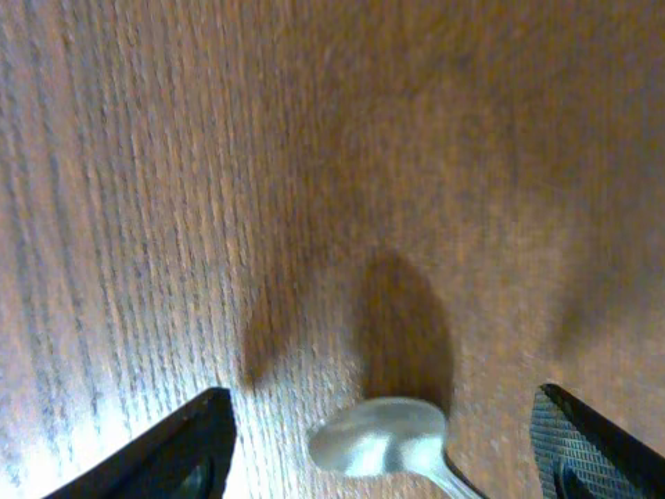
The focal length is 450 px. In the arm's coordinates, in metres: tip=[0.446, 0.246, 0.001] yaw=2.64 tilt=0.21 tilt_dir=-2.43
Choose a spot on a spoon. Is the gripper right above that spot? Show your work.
Spoon: at (380, 438)
Spot straight below the gripper: (379, 382)
Error right in the image: about 0.000 m
Error up in the image: about -0.016 m
Image right, in the arm's axes = (cos(yaw), sin(yaw)) = (cos(2.64), sin(2.64)) = (-0.877, 0.481)
Image up, in the arm's axes = (-sin(yaw), cos(yaw)) = (-0.481, -0.877)
Move = error right * image right + error up * image up = 0.000 * (-0.877, 0.481) + (-0.016) * (-0.481, -0.877) = (0.008, 0.014) m
Target = tip + move = (0.446, 0.246) + (0.008, 0.014) = (0.454, 0.260) m
Distance to move = sqrt(0.008^2 + 0.014^2) = 0.016 m
Lined up (within 0.02 m)? 0.016 < 0.02, so yes
